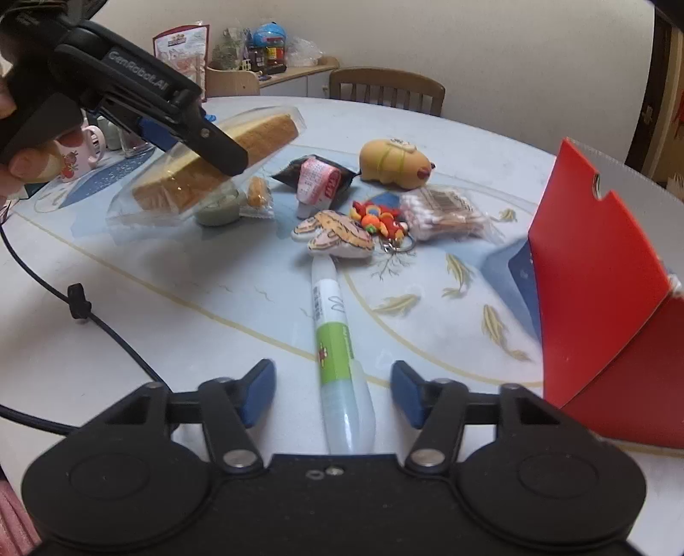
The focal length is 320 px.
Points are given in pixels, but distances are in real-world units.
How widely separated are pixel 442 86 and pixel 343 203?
0.982 meters

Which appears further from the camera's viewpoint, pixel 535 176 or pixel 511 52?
pixel 511 52

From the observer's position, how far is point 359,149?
0.405 metres

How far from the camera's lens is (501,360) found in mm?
178

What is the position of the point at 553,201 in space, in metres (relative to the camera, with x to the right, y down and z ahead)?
(0.186, -0.078, 0.217)

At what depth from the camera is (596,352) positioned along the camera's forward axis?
4.49 inches

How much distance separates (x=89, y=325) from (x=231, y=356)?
12.4 centimetres

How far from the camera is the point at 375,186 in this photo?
0.326m

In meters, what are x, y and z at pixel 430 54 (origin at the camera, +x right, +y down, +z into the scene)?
(0.362, -0.911, 0.925)

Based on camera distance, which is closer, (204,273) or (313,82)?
(204,273)

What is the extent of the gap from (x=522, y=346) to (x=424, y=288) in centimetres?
8.1

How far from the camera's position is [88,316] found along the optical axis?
0.187m

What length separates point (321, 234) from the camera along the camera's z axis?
0.217 meters

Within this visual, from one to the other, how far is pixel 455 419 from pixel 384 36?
1.352 metres

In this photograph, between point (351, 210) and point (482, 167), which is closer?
point (351, 210)

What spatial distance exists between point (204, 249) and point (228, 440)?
21.5 centimetres

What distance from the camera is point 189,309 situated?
20.2cm

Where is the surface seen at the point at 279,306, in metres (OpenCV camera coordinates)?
(-0.036, 0.009, 0.206)

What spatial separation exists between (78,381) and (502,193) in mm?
455

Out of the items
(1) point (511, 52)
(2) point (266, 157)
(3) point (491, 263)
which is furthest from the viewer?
(1) point (511, 52)

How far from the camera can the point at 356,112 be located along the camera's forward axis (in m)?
0.548

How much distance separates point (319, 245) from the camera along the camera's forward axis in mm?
214

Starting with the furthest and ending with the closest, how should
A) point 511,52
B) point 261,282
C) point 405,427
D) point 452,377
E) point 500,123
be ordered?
1. point 500,123
2. point 511,52
3. point 261,282
4. point 452,377
5. point 405,427
